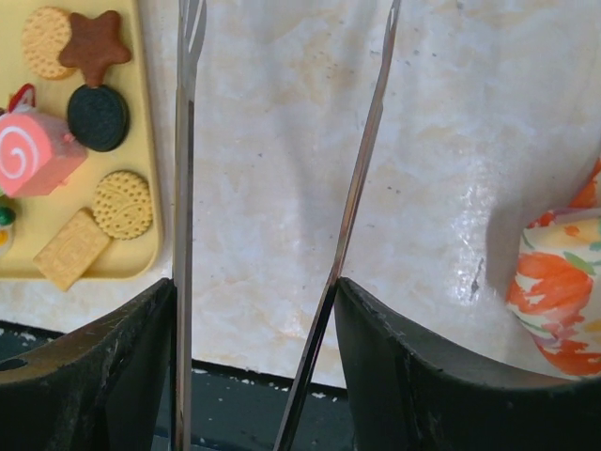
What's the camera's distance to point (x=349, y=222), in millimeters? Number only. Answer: 267
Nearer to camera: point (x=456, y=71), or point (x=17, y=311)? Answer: point (x=456, y=71)
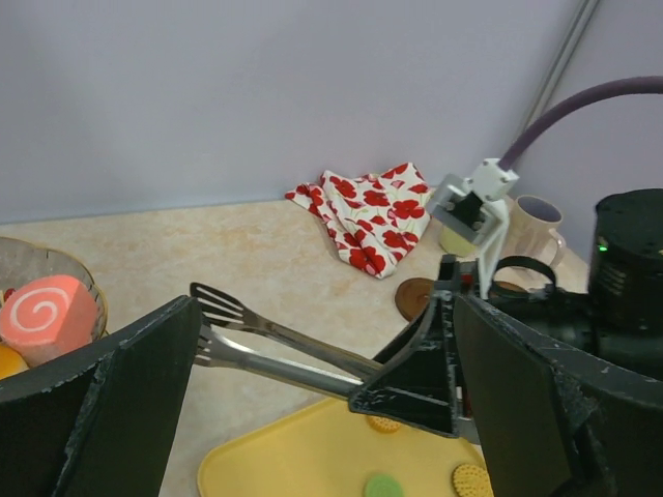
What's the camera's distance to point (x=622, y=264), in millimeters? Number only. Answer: 212
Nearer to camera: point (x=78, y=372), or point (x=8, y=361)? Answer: point (x=78, y=372)
